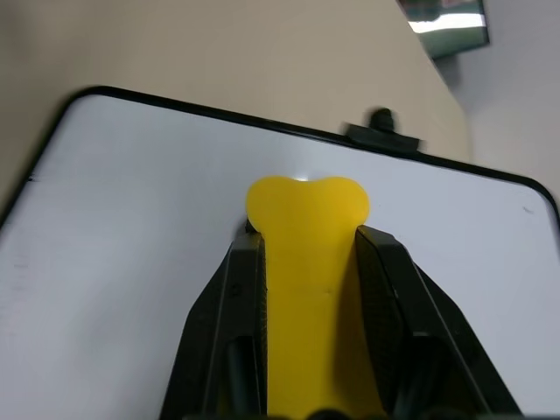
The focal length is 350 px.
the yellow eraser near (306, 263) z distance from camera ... 9.5 cm
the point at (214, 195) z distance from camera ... 11.1 cm
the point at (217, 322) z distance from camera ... 6.4 cm
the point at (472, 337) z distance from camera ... 6.2 cm
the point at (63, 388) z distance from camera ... 8.4 cm
